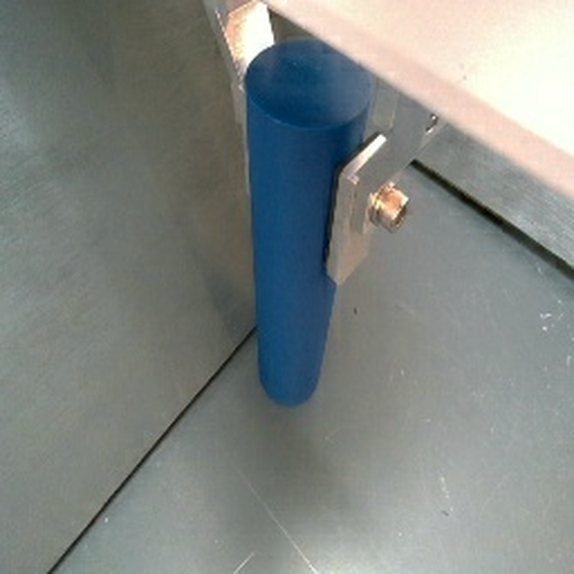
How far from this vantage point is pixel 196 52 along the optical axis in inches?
8.07

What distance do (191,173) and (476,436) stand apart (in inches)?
8.29

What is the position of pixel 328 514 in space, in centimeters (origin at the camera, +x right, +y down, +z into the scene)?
(2.7, 9.3, 19.3)

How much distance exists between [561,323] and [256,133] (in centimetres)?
25.9

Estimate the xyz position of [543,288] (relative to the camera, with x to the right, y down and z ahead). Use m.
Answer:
(0.203, -0.001, 0.268)

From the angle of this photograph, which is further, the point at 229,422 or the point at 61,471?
the point at 229,422

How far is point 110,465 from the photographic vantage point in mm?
187

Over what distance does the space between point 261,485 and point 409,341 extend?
12.3 cm

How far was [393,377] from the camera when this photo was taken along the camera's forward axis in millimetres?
231

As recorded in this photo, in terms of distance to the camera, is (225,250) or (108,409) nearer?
(108,409)

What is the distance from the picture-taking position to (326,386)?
0.23m

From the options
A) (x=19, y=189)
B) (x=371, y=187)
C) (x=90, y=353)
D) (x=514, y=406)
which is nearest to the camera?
(x=371, y=187)

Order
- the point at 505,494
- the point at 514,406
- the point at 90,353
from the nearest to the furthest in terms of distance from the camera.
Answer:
the point at 90,353
the point at 505,494
the point at 514,406

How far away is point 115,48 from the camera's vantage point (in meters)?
0.18

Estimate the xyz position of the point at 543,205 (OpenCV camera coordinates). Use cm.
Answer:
(20.8, -5.0, 27.4)

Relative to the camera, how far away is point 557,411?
0.22 metres

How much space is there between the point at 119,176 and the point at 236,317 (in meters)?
0.09

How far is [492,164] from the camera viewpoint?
0.954 feet

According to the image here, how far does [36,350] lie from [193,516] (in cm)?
10.2

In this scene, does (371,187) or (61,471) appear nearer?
(371,187)

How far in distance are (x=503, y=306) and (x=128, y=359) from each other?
259 millimetres

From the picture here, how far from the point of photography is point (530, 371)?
23.6 centimetres

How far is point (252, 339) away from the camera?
0.789 feet
